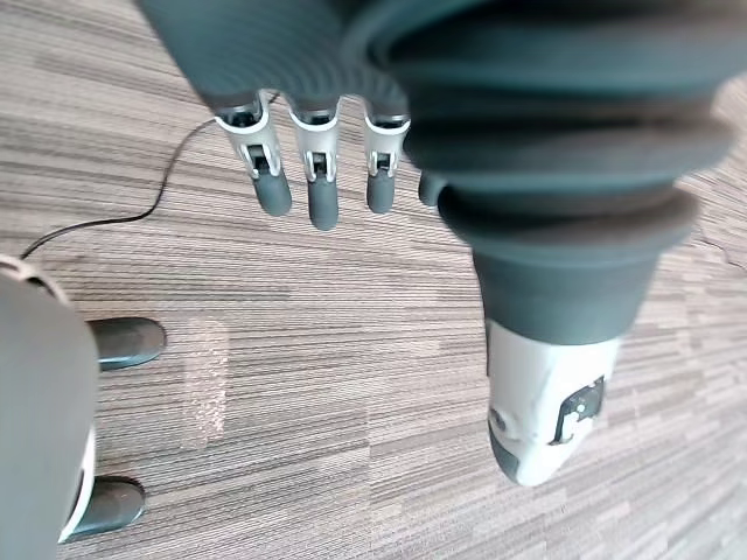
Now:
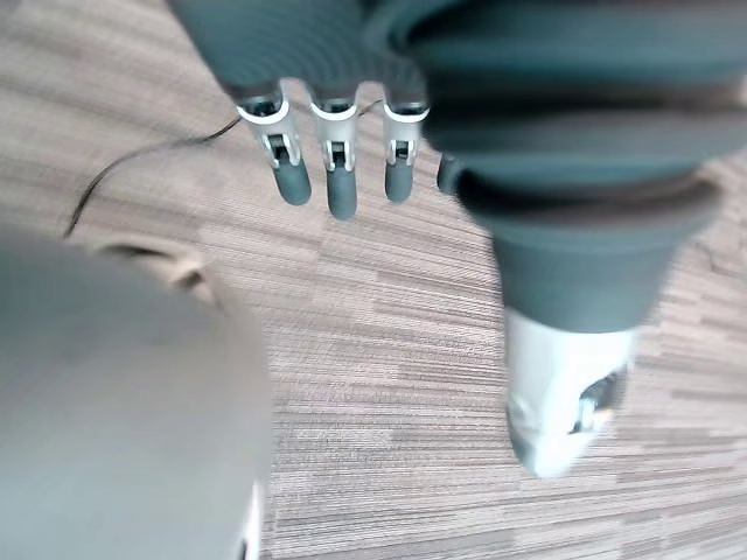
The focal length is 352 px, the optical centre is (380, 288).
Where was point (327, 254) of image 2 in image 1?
hidden
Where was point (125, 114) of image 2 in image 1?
hidden
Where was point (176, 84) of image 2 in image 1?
hidden
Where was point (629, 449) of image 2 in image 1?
hidden
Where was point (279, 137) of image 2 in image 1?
moved
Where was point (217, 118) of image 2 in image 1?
hidden
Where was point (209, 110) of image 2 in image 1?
hidden
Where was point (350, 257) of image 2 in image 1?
hidden
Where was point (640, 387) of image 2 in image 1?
hidden
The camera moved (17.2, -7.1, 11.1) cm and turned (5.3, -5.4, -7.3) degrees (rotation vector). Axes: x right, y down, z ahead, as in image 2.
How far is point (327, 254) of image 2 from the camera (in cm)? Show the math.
In image 1: hidden, so can't triangulate
Estimated depth: about 64.0 cm
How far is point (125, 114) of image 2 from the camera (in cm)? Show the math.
In image 1: hidden, so can't triangulate
Estimated depth: about 52.2 cm
